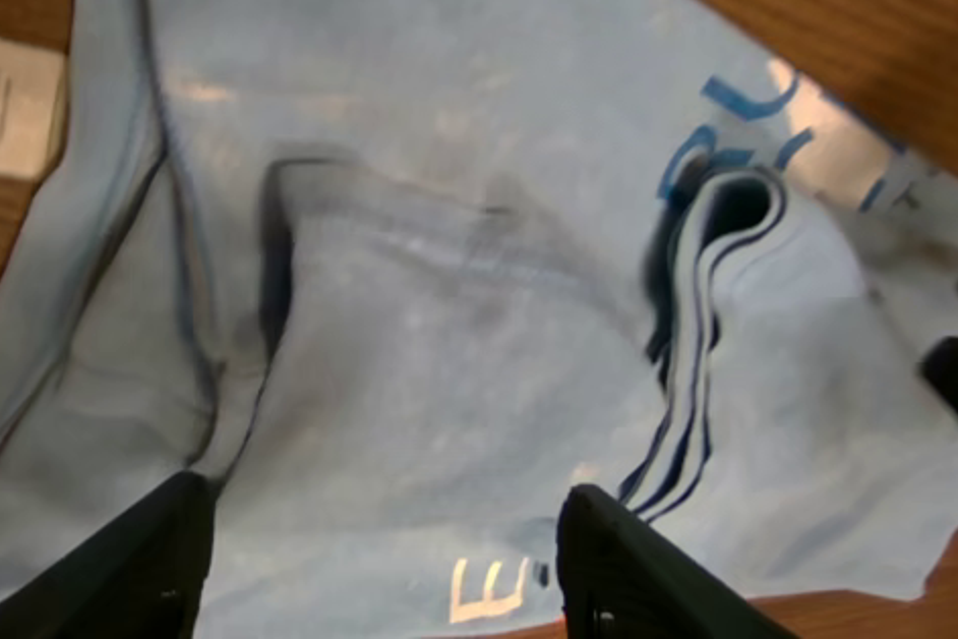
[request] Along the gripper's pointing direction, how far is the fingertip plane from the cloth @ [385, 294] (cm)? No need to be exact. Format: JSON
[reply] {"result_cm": 6}
